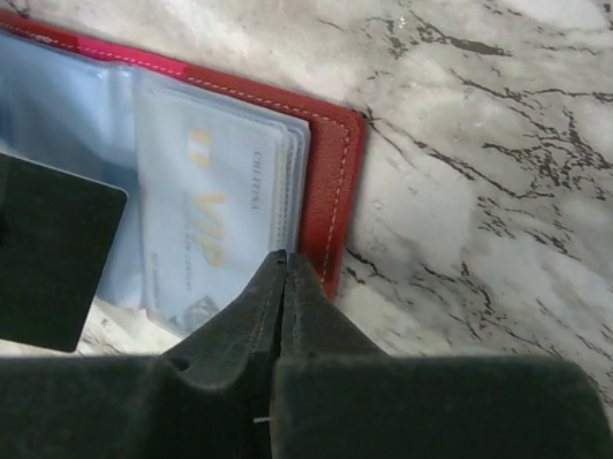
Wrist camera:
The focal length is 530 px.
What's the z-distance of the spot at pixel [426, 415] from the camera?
Approximately 3.2 cm.
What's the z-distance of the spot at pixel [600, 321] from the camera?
Approximately 12.8 cm.
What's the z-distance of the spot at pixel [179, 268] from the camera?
Approximately 18.2 cm.
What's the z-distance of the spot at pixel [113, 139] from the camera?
Approximately 17.1 cm.
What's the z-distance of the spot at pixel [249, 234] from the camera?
Approximately 15.7 cm.
